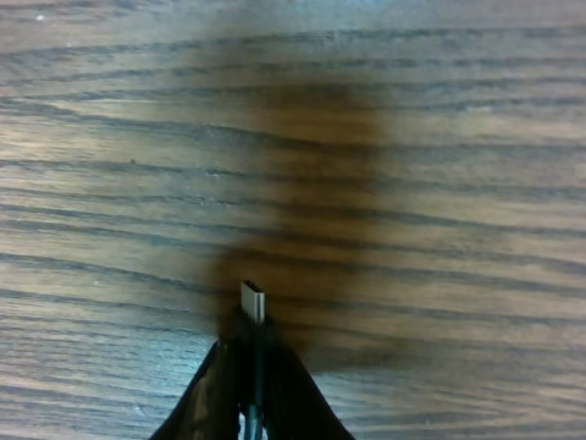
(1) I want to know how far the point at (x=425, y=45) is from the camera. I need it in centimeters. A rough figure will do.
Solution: 8 centimeters
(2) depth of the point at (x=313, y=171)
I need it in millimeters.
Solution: 84 millimeters
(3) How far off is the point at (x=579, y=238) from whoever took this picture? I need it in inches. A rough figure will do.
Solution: 4 inches
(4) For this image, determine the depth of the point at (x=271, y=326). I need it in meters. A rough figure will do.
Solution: 0.09 meters
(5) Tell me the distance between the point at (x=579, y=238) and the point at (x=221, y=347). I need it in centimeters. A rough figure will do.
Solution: 8 centimeters
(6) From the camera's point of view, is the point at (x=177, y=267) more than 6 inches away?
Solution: Nope
